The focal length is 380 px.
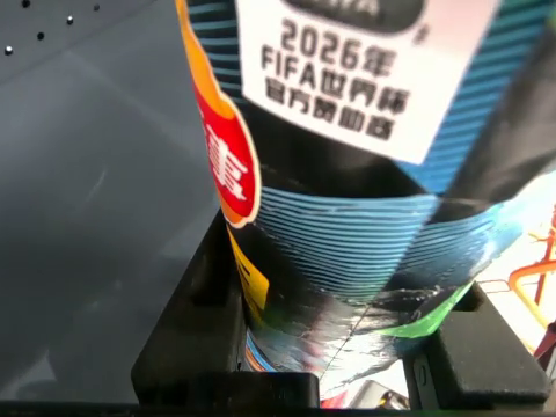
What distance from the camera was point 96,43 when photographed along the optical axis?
297mm

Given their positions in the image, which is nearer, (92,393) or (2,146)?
(92,393)

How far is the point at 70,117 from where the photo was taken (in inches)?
10.25

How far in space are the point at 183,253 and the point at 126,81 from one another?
0.476 ft

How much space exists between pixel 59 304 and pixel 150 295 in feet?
0.15

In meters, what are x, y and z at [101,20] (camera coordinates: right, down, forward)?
(-0.138, -0.148, 0.300)

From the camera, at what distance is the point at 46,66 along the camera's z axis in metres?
0.28

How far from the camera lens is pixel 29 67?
27.3 cm

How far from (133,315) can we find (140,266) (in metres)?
0.03

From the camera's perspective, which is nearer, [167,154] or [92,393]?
[92,393]

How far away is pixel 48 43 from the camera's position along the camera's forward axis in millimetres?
275

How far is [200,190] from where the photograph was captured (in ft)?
0.83

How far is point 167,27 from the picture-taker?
32.2 centimetres

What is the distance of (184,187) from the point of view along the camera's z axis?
25.2cm

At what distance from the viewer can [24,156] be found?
9.44 inches

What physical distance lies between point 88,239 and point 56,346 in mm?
60

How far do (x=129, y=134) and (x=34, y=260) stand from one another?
100 mm

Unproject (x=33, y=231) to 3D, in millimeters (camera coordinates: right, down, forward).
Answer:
(-140, 13, 218)

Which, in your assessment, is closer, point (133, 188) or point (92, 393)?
point (92, 393)

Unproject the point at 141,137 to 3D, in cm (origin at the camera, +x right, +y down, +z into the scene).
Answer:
(-9.4, -4.9, 26.4)

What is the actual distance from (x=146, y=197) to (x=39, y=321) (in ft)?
0.29
